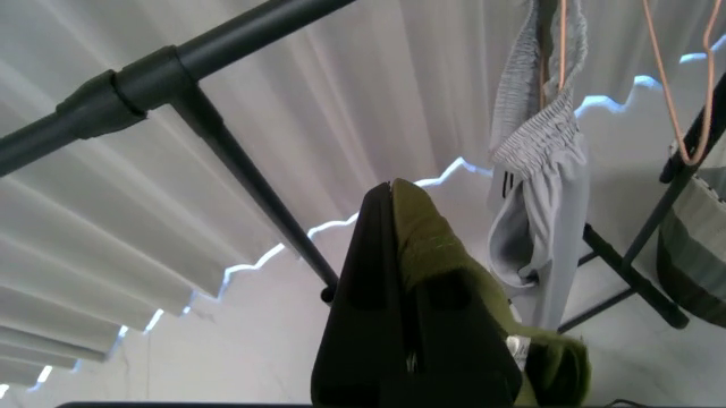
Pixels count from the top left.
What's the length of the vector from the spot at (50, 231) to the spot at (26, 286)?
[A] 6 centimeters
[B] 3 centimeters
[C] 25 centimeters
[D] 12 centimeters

C

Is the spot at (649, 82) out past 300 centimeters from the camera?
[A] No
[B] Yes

A

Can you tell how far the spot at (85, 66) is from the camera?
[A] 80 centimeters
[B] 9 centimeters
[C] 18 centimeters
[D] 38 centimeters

A

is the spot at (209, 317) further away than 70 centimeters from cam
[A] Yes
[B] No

A

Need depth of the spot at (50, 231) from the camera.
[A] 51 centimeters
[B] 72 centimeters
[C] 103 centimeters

C

